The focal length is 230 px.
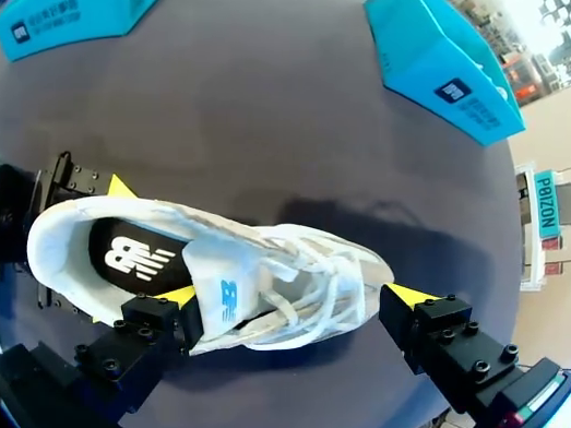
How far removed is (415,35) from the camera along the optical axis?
21.9cm

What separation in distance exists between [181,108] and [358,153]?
0.21 meters

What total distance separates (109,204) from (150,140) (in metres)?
0.11

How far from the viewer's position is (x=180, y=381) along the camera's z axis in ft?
0.57

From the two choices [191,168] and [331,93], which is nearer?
[191,168]

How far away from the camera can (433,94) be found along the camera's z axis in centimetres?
28.7

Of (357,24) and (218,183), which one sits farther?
(357,24)

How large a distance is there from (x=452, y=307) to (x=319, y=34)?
388mm

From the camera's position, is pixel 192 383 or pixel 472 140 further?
pixel 472 140

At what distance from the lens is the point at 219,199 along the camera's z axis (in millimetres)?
213

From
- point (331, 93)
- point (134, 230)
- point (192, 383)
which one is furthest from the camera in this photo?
point (331, 93)

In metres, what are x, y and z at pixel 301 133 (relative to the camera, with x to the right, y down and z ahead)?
(0.018, -0.090, 0.247)

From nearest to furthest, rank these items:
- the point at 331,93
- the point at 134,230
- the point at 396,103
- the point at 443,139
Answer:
the point at 134,230, the point at 331,93, the point at 396,103, the point at 443,139

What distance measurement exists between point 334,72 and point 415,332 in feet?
1.06

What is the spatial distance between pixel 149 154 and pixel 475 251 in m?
0.54

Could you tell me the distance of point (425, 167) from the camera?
0.999 feet

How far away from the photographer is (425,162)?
307mm

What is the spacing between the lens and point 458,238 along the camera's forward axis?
0.31 m

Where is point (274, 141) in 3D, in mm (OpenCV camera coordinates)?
(-12, -77, 237)

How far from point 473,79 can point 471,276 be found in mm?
352

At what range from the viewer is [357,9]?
1.088 ft

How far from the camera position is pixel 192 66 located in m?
0.22

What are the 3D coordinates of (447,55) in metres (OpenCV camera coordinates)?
(0.218, -0.215, 0.198)
